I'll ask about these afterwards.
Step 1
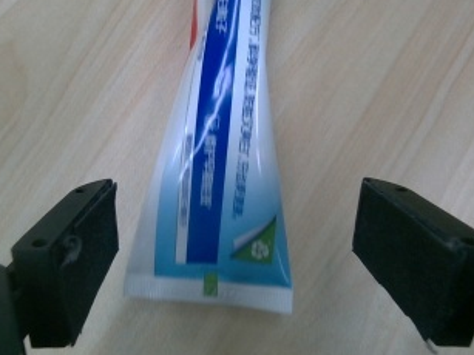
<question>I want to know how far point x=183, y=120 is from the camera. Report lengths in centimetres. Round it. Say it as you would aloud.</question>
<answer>eleven centimetres</answer>
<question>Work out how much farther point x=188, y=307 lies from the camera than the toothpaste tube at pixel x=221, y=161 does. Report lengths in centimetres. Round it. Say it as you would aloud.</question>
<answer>three centimetres</answer>
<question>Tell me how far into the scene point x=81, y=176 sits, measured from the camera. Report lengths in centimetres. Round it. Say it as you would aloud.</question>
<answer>fourteen centimetres</answer>
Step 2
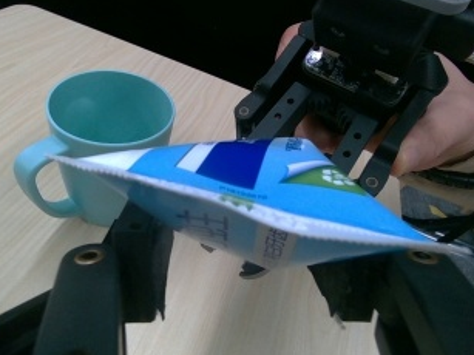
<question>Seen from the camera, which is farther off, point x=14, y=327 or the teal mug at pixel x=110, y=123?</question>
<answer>the teal mug at pixel x=110, y=123</answer>
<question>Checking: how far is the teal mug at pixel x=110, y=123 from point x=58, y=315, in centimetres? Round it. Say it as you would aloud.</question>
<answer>twenty-five centimetres</answer>
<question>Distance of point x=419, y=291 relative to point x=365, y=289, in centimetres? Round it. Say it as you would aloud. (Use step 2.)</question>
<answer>two centimetres</answer>
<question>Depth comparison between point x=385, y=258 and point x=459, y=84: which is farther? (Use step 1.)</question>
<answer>point x=459, y=84</answer>
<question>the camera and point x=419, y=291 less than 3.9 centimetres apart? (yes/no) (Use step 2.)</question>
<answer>no</answer>
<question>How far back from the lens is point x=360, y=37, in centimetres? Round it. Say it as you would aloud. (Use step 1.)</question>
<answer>sixteen centimetres</answer>
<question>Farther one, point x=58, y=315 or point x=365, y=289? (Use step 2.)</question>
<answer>point x=365, y=289</answer>
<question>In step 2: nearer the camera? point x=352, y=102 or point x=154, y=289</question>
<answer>point x=154, y=289</answer>
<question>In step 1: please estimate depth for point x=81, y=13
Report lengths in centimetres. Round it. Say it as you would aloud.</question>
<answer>fifteen centimetres</answer>
